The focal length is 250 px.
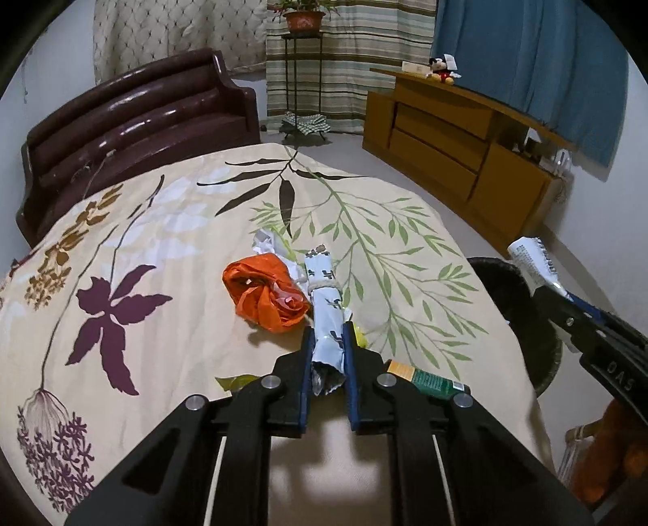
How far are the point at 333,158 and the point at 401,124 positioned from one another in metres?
0.546

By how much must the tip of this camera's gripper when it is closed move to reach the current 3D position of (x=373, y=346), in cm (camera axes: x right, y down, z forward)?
(2.9, 1.3, 2.1)

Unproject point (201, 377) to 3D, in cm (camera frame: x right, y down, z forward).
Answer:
(-7.8, 6.6, 13.0)

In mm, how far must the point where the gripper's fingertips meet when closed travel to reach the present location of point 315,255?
63

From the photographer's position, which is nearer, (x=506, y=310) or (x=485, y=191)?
(x=506, y=310)

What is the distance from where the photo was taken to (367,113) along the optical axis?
5.015ft

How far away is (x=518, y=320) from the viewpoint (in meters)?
0.346

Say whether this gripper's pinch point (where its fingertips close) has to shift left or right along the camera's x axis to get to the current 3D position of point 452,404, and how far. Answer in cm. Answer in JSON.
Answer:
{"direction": "right", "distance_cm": 3.8}

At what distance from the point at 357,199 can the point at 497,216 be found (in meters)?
1.117

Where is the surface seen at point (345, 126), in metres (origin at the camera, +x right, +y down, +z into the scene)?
(0.158, -1.293, 1.936)

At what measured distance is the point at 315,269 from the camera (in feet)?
0.522

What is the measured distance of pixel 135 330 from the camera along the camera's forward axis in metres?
0.143

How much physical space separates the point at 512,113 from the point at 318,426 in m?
1.201

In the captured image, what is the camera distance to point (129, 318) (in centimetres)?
14.9

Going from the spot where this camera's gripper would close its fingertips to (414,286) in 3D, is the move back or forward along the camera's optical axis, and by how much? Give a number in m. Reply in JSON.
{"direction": "forward", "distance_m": 0.050}

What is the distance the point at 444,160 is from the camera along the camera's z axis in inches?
45.76

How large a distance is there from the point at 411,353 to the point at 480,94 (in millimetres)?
1824

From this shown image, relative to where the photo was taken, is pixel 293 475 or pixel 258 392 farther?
pixel 293 475

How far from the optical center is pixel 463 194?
1.151m

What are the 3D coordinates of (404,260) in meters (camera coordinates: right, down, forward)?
(0.063, -0.010, 0.197)

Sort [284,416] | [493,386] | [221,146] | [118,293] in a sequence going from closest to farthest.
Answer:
[284,416] → [493,386] → [118,293] → [221,146]

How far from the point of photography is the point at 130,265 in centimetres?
18.4

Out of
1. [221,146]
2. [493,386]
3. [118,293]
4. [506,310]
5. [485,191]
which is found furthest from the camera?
[221,146]

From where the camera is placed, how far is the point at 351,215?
23.6cm

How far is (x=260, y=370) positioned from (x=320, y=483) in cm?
7.7

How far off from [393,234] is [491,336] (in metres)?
0.122

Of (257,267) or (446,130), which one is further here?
(446,130)
